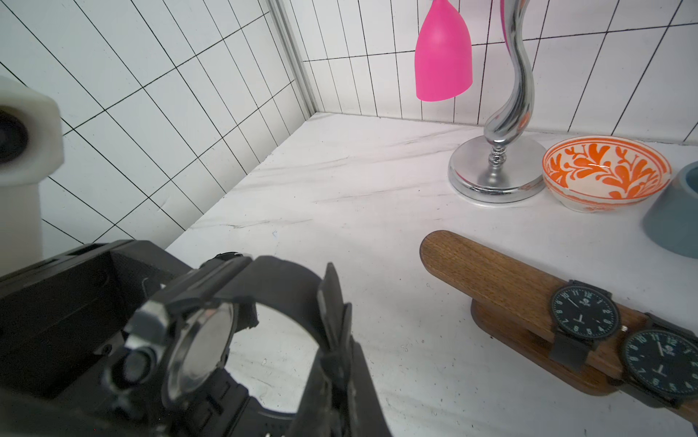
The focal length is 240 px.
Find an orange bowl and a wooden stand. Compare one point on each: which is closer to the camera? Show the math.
Orange bowl: at (602, 173), depth ≈ 34.5 cm
Wooden stand: at (510, 288), depth ≈ 25.7 cm
Compare the depths: 25.7 < 34.5
Answer: wooden stand
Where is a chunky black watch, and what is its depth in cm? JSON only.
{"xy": [582, 307], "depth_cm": 21.9}
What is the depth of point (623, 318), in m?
0.21
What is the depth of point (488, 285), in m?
0.27
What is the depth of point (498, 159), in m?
0.41
